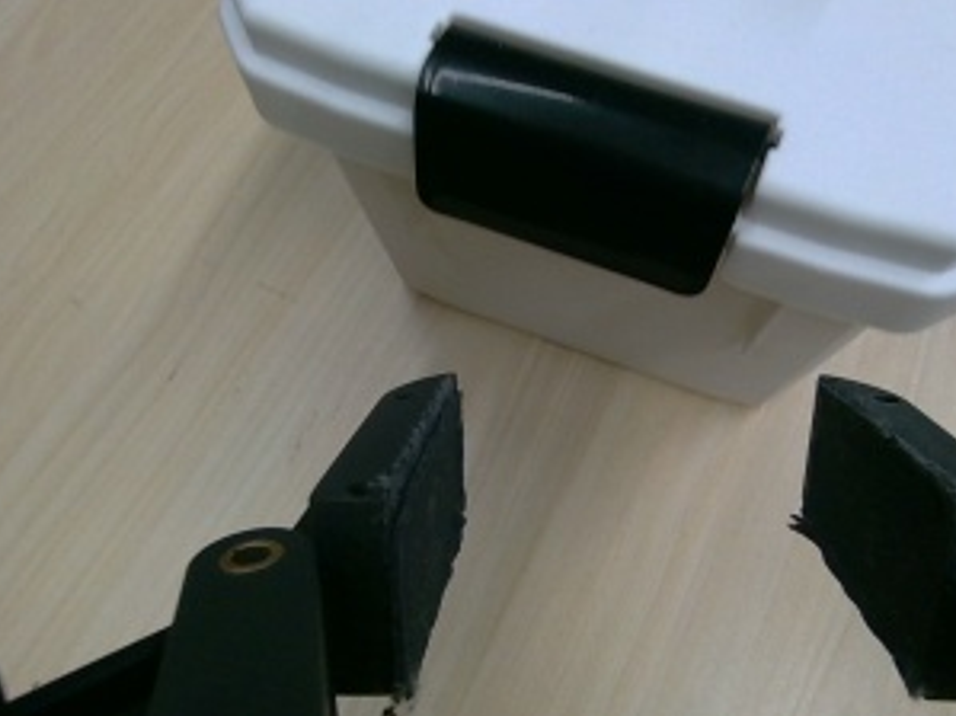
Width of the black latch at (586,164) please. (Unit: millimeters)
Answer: Around 35 mm across.
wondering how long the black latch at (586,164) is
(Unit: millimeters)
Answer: around 65 mm
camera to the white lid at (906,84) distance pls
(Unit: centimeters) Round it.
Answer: Roughly 14 cm.
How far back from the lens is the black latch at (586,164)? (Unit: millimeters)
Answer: That's 132 mm.
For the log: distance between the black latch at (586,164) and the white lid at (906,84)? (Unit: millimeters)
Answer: ~66 mm
